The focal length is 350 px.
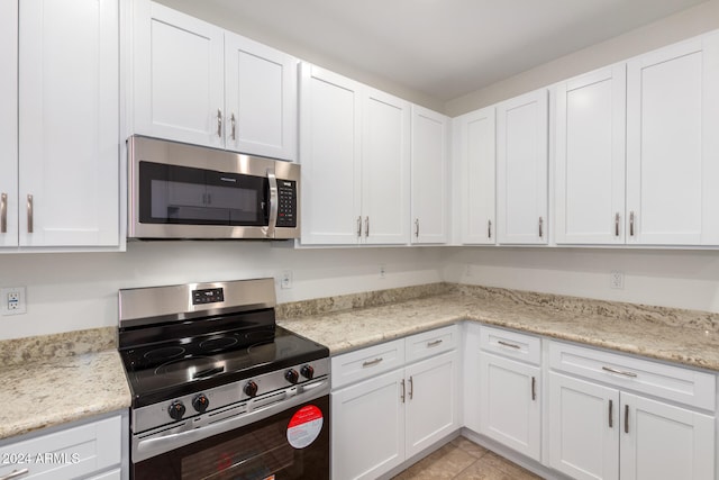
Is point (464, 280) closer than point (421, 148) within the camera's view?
No

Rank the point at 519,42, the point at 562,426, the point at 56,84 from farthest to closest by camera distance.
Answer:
the point at 519,42, the point at 562,426, the point at 56,84

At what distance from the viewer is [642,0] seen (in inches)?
74.4

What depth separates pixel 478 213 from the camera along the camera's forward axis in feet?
8.70

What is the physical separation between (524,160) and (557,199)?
0.36 m

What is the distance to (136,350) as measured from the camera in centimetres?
157

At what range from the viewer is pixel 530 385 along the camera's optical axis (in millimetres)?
2057

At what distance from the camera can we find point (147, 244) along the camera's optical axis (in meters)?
1.75

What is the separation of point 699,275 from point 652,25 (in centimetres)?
152

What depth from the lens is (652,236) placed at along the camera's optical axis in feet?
6.03

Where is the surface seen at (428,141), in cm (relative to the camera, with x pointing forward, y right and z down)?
(263, 52, -75)

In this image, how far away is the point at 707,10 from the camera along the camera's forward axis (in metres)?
1.93

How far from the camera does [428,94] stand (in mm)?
3154

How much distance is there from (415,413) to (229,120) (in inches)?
75.8

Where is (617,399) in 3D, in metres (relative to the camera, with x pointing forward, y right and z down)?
(1.73, 1.28, 0.79)

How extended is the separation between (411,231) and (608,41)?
178cm

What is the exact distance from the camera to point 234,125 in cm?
167

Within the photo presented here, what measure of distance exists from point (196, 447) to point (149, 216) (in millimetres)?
897

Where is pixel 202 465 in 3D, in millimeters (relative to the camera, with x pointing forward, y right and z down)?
(1254, -565, 814)

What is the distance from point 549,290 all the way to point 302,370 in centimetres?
199

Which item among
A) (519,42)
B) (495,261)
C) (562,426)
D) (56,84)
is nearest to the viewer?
(56,84)

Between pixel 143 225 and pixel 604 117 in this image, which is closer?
pixel 143 225

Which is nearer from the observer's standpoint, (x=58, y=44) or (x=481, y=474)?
(x=58, y=44)
